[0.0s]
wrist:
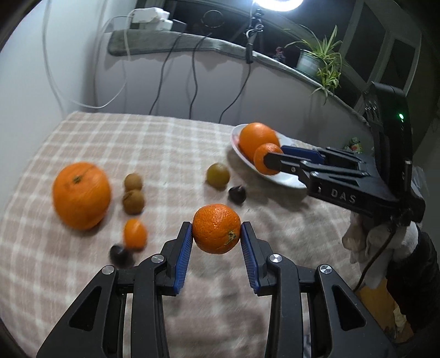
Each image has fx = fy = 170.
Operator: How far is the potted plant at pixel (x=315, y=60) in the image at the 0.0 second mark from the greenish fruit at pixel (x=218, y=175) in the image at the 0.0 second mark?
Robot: ~25.5 inches.
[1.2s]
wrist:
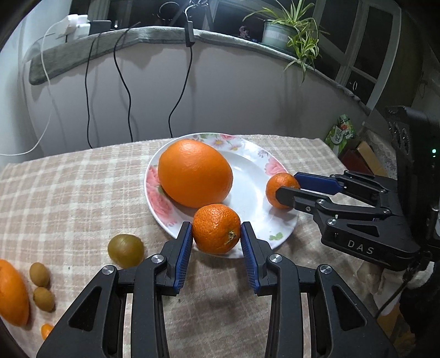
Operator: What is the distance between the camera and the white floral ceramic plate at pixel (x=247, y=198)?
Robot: ~8.2 inches.
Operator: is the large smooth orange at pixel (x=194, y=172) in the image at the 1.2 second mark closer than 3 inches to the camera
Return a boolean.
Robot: False
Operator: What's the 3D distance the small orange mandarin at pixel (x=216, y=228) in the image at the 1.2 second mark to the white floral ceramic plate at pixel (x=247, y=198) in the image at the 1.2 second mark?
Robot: ~4.4 inches.
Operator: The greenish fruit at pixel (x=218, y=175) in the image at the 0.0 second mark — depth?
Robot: ~8.8 inches.
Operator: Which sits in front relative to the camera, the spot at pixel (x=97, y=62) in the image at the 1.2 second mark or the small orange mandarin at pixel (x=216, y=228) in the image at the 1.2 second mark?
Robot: The small orange mandarin at pixel (x=216, y=228) in the image at the 1.2 second mark.
